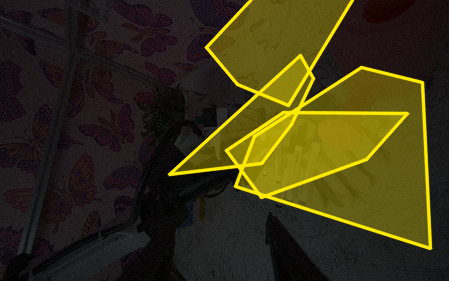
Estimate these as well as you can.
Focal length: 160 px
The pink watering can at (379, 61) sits 8.4 inches from the gripper's fingertips.
